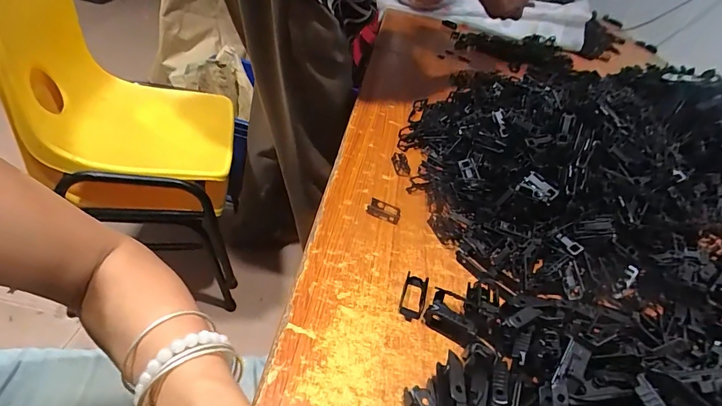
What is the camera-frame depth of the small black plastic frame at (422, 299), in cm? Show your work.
Opposite edges: (418, 276), (408, 321)
True size across the view ≈ 4.5 cm
Apparent size = √((418 - 408)² + (321 - 276)²) = 46 px
Focal length ≈ 400 px
Distance from the camera = focal length × true size / apparent size = 400 × 4.5 / 46 = 39.1 cm
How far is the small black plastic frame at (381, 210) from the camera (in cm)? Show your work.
Opposite edges: (367, 205), (399, 218)
True size across the view ≈ 4.3 cm
Apparent size = √((399 - 367)² + (218 - 205)²) = 35 px
Distance from the camera = focal length × true size / apparent size = 400 × 4.3 / 35 = 49.1 cm
